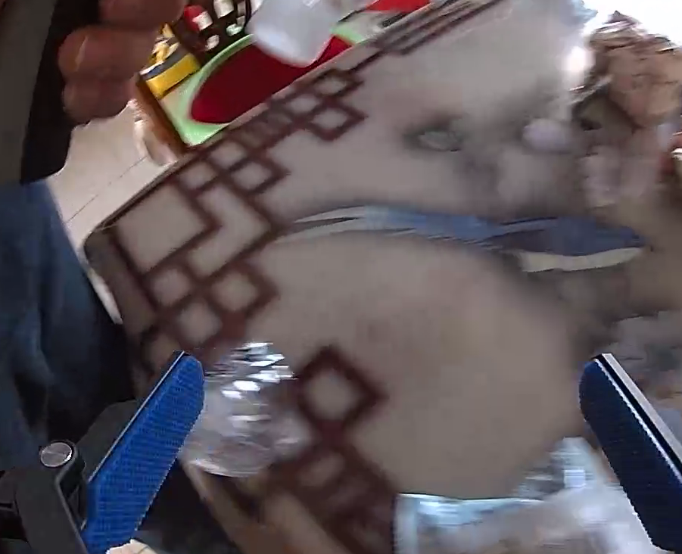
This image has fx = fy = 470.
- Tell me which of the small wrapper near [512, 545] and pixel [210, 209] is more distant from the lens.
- Pixel [210, 209].
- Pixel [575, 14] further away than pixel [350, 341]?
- Yep.
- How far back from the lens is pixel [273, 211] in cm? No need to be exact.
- Around 29 cm.
